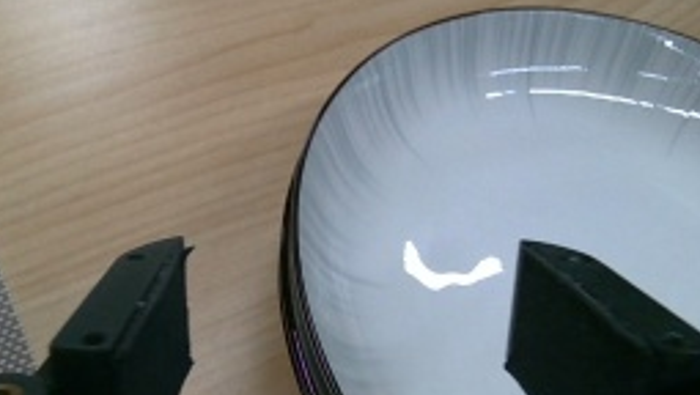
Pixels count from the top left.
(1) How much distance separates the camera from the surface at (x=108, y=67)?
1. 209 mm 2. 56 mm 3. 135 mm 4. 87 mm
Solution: 1
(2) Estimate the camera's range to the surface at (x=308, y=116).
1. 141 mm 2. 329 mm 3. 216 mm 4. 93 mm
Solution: 3
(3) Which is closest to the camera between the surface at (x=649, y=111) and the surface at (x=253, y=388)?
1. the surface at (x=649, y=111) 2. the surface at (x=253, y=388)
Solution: 2
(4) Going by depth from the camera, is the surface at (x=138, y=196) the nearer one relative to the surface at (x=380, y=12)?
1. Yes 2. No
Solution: 1
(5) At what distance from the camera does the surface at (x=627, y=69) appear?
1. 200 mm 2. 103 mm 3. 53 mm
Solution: 1
